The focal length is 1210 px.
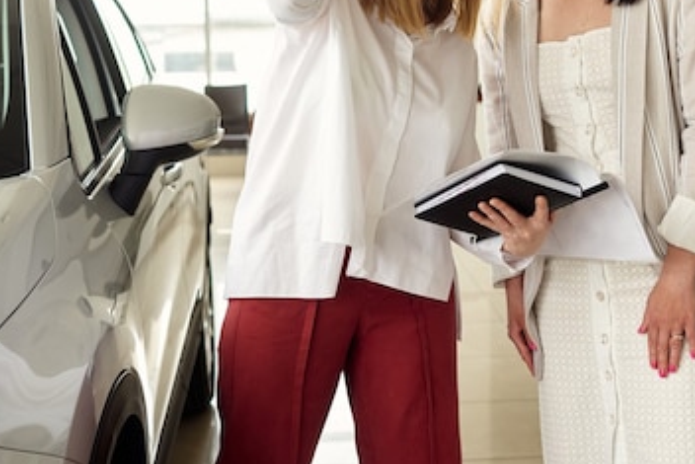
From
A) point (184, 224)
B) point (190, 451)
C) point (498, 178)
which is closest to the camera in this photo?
point (498, 178)

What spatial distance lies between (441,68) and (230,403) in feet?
2.00

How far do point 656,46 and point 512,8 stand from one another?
26 centimetres

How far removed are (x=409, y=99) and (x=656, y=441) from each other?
0.63 m

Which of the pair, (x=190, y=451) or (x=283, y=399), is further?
(x=190, y=451)

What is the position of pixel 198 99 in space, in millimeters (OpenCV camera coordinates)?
(-248, -220, 2009)

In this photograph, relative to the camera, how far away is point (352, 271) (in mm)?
1790

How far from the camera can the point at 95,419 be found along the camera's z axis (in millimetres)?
1580

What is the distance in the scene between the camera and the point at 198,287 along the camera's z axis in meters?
3.18

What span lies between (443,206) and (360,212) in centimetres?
13

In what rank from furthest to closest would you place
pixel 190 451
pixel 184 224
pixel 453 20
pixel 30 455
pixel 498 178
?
pixel 190 451, pixel 184 224, pixel 453 20, pixel 498 178, pixel 30 455

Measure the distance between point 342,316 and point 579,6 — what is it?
596 millimetres

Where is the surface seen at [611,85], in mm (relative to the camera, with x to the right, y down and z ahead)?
(391, -217, 1778)

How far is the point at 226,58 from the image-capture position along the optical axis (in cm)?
1089

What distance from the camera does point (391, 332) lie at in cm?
190

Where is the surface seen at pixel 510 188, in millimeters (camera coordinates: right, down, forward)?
(219, -58, 1620)

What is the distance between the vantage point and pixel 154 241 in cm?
230

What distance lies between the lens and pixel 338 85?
1.71m

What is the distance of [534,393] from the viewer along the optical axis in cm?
398

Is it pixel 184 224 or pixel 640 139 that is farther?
pixel 184 224

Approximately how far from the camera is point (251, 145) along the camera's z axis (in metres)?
1.84

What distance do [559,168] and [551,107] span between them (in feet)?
0.97

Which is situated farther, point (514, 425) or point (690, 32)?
point (514, 425)
